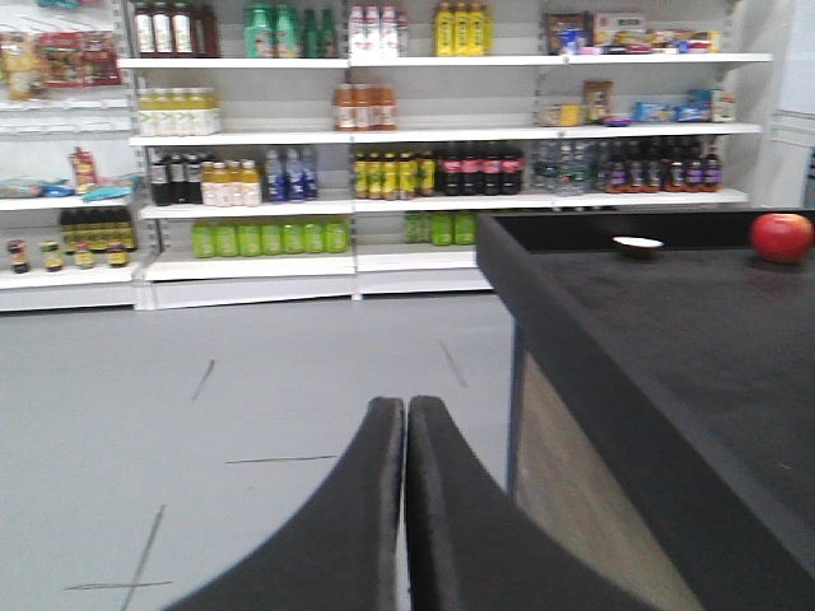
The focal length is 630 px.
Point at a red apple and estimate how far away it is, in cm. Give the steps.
Location: (779, 236)
Endpoints: (782, 213), (782, 262)
Apparent span = 262 - 213 = 49 px
Actual span ≈ 8.7 cm
Distance from the camera = focal length · actual span / apparent span = 630 · 8.7 / 49 = 111.9 cm
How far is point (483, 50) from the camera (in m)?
2.65
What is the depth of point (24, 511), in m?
1.52
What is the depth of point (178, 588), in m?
1.30
